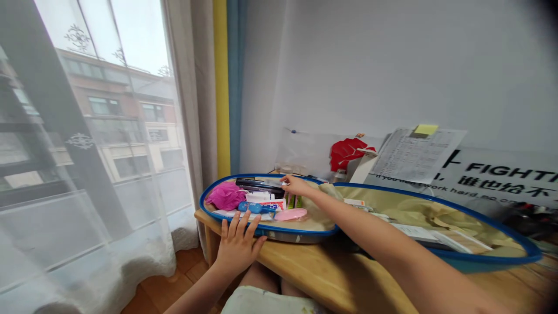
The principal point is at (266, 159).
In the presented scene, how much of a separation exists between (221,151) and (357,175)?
0.716 m

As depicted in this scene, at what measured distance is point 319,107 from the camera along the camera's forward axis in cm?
105.2

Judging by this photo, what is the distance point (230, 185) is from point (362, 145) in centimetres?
67.1

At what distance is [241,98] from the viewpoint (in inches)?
28.83

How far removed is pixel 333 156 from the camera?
77.4 centimetres

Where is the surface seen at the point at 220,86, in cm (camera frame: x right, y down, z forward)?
(-19.6, -40.9, 58.2)

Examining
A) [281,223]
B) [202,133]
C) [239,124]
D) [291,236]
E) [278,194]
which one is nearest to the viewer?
[291,236]

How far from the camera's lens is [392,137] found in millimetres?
619

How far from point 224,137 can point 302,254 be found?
25.90 inches

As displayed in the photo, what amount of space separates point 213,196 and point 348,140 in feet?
2.336

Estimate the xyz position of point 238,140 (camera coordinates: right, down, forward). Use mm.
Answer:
(-167, -152, 809)

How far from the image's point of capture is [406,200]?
0.545 m

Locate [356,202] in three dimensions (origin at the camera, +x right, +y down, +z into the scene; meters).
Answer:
(0.355, 0.224, 0.540)

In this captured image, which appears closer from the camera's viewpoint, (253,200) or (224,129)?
(253,200)

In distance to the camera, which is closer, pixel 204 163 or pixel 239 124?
pixel 204 163

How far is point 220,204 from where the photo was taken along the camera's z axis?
0.419m

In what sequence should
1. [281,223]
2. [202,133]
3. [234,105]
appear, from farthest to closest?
1. [234,105]
2. [202,133]
3. [281,223]

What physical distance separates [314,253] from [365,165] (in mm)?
555

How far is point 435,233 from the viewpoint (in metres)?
0.398

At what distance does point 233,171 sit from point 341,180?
0.634 m

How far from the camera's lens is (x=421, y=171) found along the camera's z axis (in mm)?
610

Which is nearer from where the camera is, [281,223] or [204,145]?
[281,223]

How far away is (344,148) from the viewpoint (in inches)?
28.78
